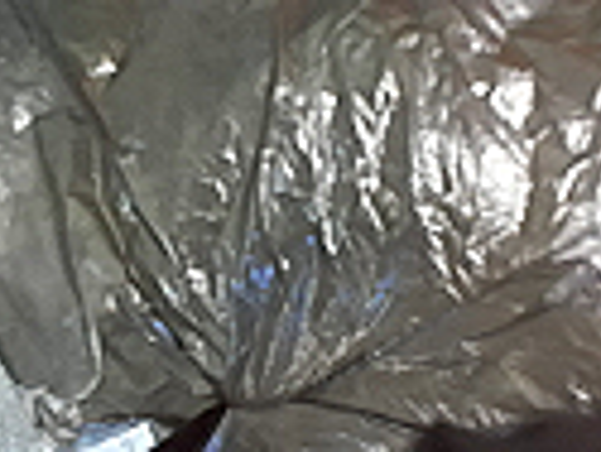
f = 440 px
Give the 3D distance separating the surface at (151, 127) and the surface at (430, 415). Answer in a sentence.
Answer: The surface at (151, 127) and the surface at (430, 415) are 12.2 centimetres apart.
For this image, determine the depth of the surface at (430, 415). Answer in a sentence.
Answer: The depth of the surface at (430, 415) is 12.9 centimetres.
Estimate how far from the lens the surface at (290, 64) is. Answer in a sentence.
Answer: The estimated depth of the surface at (290, 64) from the camera is 12.9 centimetres.
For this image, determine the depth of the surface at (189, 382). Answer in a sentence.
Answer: Along the camera's viewing axis, the surface at (189, 382) is 13.2 centimetres out.
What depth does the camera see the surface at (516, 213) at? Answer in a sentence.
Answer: The surface at (516, 213) sits 12.4 centimetres from the camera.
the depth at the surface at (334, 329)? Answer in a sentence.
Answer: The picture puts the surface at (334, 329) at a depth of 12.8 centimetres.
